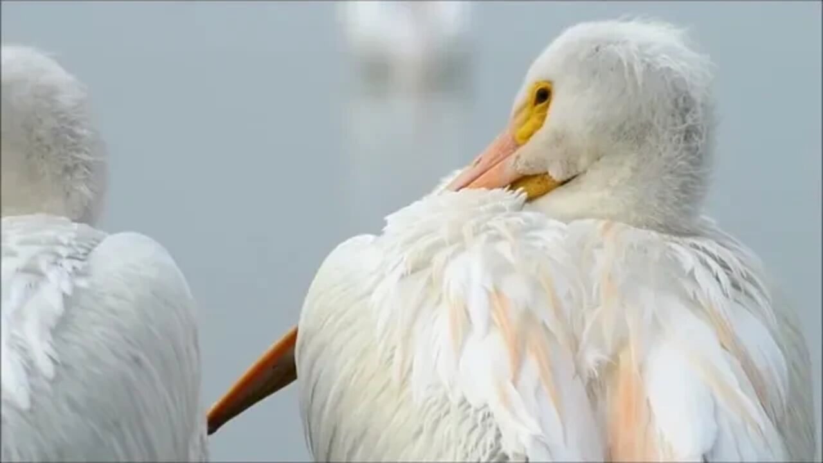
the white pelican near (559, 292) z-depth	1.51 m
